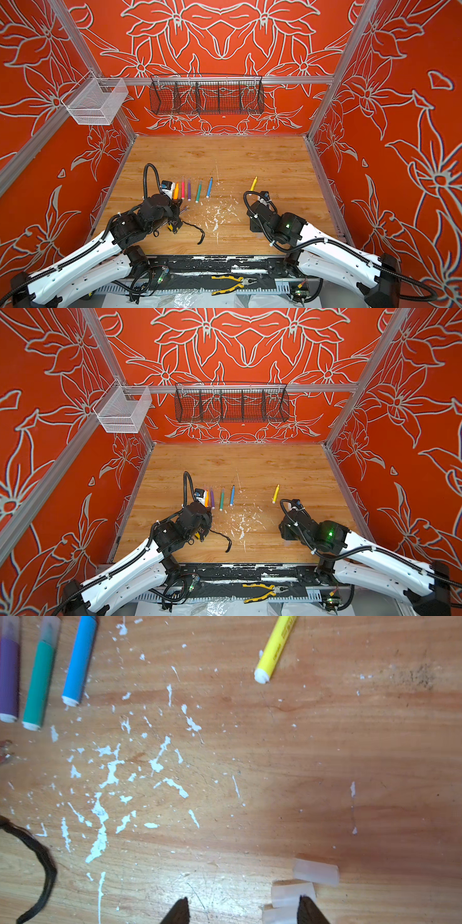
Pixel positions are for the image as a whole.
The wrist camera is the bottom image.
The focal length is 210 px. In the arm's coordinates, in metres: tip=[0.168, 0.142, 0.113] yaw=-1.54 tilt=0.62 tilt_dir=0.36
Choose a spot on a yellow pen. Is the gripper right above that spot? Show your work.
Yellow pen: at (278, 642)
Spot straight below the gripper: (266, 861)
Error right in the picture ~ 0.015 m
Error up in the picture ~ 0.187 m
Picture right, in the arm's axes = (cos(yaw), sin(yaw)) = (cos(-1.54), sin(-1.54)) = (0.031, -1.000)
Picture up, in the arm's axes = (-sin(yaw), cos(yaw)) = (1.000, 0.031)
Move = error right * picture right + error up * picture up = 0.015 * (0.031, -1.000) + 0.187 * (1.000, 0.031) = (0.187, -0.009) m
Target = tip + move = (0.168, 0.142) + (0.187, -0.009) = (0.355, 0.133) m
Length of the move = sqrt(0.187**2 + (-0.009)**2) = 0.187 m
Lined up (within 0.02 m)? 0.187 >= 0.02, so no
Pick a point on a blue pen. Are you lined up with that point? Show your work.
Blue pen: at (78, 658)
Spot straight below the gripper: (266, 861)
Error right in the picture ~ -0.209 m
Error up in the picture ~ 0.205 m
Picture right, in the arm's axes = (cos(yaw), sin(yaw)) = (cos(-1.54), sin(-1.54)) = (0.031, -1.000)
Picture up, in the arm's axes = (-sin(yaw), cos(yaw)) = (1.000, 0.031)
Move = error right * picture right + error up * picture up = -0.209 * (0.031, -1.000) + 0.205 * (1.000, 0.031) = (0.199, 0.215) m
Target = tip + move = (0.168, 0.142) + (0.199, 0.215) = (0.367, 0.357) m
Length of the move = sqrt(0.199**2 + 0.215**2) = 0.293 m
Lined up (within 0.02 m)? 0.293 >= 0.02, so no
